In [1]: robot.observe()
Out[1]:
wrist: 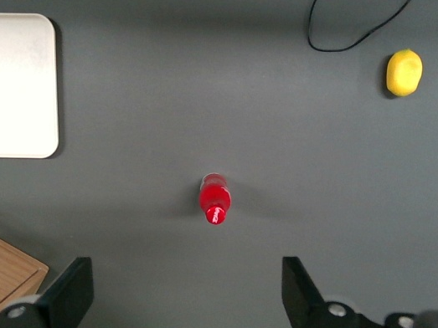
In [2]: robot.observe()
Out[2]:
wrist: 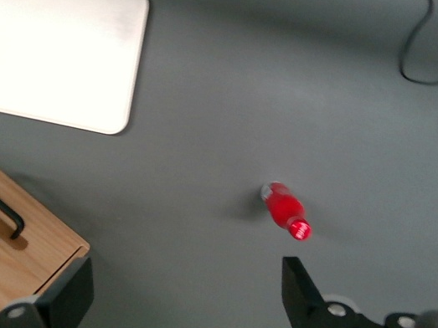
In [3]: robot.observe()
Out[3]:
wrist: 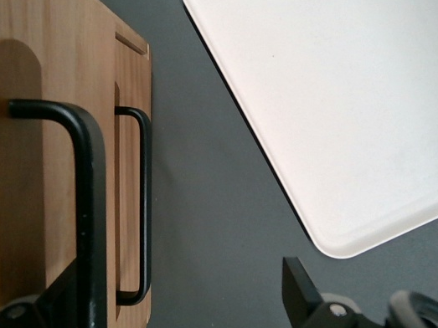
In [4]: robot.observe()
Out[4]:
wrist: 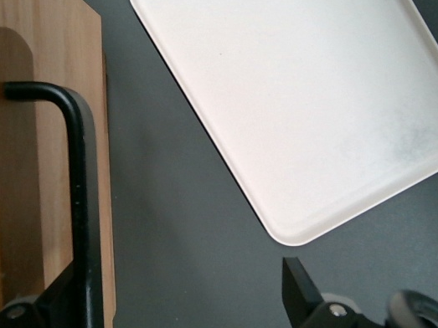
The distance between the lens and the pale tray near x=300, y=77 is 378mm.
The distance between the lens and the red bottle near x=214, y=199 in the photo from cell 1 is 477mm.
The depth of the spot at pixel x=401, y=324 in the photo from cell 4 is 92mm.
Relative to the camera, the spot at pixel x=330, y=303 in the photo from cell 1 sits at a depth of 102mm.
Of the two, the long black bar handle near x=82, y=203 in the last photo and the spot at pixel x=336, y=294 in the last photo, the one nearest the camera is the long black bar handle near x=82, y=203 in the last photo.
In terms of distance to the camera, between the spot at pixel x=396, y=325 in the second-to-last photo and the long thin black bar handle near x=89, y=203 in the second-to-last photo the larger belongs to the long thin black bar handle near x=89, y=203 in the second-to-last photo.
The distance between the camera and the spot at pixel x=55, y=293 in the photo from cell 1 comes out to 111mm.
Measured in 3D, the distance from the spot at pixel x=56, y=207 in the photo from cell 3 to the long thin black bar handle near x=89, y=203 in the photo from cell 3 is 59mm.
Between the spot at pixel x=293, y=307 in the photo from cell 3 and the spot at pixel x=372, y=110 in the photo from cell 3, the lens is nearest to the spot at pixel x=293, y=307 in the photo from cell 3.
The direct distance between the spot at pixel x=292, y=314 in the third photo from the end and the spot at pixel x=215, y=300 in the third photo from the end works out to 587mm.
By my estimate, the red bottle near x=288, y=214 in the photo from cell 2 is 480mm from the camera.
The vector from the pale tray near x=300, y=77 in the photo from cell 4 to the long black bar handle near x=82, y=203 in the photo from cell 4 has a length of 318mm.
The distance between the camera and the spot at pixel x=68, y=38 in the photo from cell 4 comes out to 201mm.
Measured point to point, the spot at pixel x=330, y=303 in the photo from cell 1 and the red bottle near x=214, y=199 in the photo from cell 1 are 377mm apart.
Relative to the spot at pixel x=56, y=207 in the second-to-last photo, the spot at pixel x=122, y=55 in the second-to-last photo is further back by 113mm.
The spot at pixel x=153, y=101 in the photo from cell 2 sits 590mm from the camera.
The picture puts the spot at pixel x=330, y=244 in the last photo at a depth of 401mm.
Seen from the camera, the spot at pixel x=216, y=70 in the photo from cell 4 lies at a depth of 380mm.
